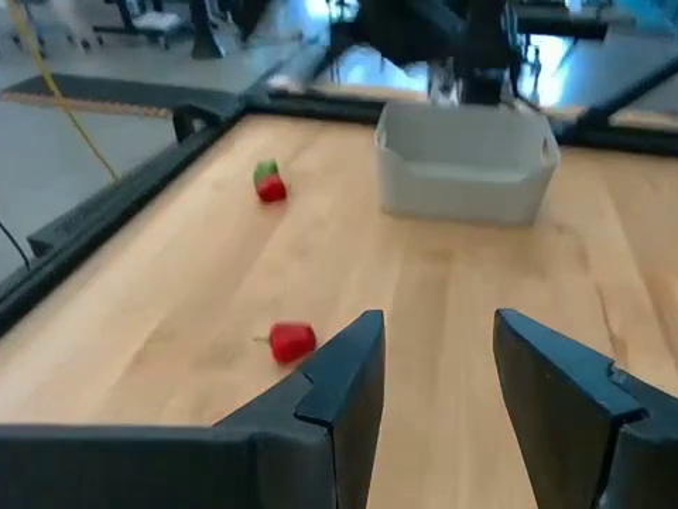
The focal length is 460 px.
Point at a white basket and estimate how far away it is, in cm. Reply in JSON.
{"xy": [466, 156], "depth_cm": 57.9}
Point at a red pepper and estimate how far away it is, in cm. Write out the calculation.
Pixel: (294, 340)
Endpoints: (270, 342), (315, 342)
Span in the image = 315 − 270 = 45 px
Actual span ≈ 3.4 cm
Distance = focal length × actual span / span in the image = 460 × 3.4 / 45 = 34.8 cm
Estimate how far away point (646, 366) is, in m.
0.362
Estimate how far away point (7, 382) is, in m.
0.326
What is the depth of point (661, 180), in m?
0.604
